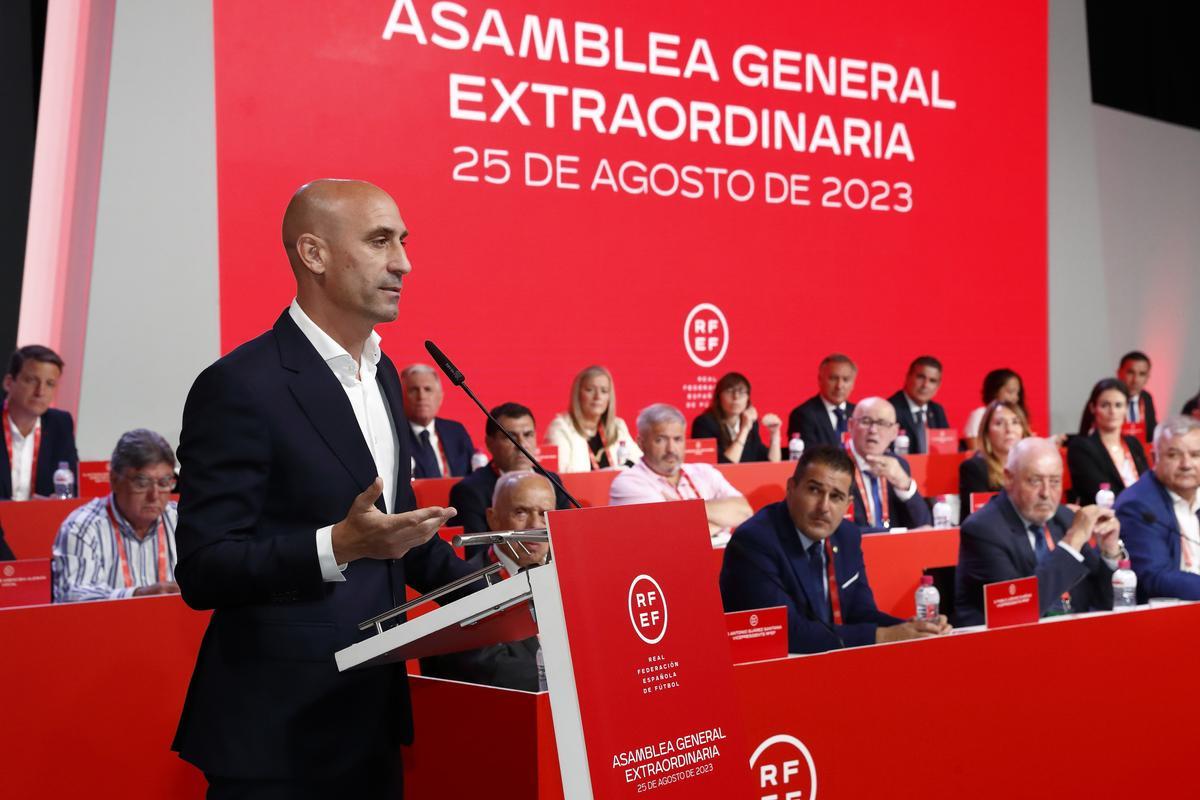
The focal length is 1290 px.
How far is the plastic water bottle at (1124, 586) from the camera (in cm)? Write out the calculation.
Opposite edges: (1124, 558), (1124, 608)
True size: about 15.6 cm
Size in pixels = 608 - 558 = 50 px
Depth = focal length * true size / size in pixels = 1290 * 15.6 / 50 = 402.5 cm
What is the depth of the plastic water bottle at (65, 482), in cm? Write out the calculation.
Opposite edges: (64, 461), (63, 499)
True size: about 16.9 cm
Size in pixels = sqrt((64 - 63)^2 + (499 - 461)^2) = 38 px
Depth = focal length * true size / size in pixels = 1290 * 16.9 / 38 = 573.7 cm
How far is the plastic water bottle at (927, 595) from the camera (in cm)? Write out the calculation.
Opposite edges: (927, 574), (927, 621)
True size: about 13.7 cm
Size in pixels = 621 - 574 = 47 px
Depth = focal length * true size / size in pixels = 1290 * 13.7 / 47 = 376.0 cm
